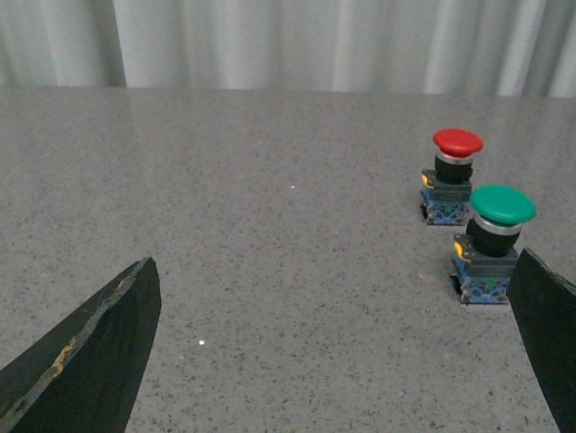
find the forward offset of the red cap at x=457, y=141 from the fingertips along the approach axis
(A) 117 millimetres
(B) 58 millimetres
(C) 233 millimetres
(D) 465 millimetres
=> (C)
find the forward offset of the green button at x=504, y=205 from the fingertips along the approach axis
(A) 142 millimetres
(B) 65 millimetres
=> (A)
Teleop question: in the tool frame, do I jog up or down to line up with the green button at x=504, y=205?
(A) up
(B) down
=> (B)
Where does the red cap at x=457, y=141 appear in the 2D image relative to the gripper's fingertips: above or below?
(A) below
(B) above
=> (B)
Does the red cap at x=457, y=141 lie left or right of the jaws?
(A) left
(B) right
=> (B)
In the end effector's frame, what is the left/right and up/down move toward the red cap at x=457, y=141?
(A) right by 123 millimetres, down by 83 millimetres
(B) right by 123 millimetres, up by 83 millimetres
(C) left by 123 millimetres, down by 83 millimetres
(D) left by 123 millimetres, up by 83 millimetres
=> (A)
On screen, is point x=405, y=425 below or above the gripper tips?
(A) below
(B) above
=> (A)
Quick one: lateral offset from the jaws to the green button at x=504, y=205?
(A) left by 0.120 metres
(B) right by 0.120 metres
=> (B)
